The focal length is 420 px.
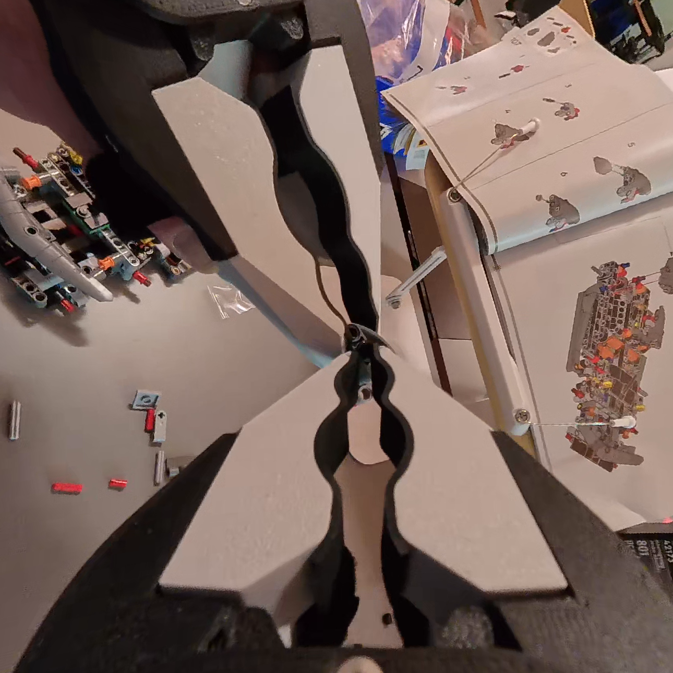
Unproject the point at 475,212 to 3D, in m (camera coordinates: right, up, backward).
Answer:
(0.117, 0.099, -0.358)

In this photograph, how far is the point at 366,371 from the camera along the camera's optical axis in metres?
0.139

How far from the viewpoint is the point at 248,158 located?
126mm

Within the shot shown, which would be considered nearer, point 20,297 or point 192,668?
point 192,668

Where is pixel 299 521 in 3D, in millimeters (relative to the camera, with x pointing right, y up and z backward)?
(-6, -33, -71)

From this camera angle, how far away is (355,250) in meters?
0.152

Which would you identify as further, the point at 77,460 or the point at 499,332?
the point at 499,332

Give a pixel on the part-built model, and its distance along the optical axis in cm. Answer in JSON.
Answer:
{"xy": [42, 228], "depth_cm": 30.9}

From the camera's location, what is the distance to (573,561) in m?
0.061

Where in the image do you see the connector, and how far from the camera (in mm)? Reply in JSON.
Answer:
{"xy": [358, 334], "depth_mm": 154}

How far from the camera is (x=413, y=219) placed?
2.132 feet

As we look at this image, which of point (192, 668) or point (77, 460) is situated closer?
point (192, 668)

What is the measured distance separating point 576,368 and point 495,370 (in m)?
0.066

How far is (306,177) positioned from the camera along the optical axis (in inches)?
6.06

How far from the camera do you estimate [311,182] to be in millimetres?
154

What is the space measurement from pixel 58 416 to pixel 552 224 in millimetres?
386

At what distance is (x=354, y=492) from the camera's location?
408 millimetres

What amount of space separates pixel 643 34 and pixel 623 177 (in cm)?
690.1

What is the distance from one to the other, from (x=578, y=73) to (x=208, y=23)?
0.401 metres
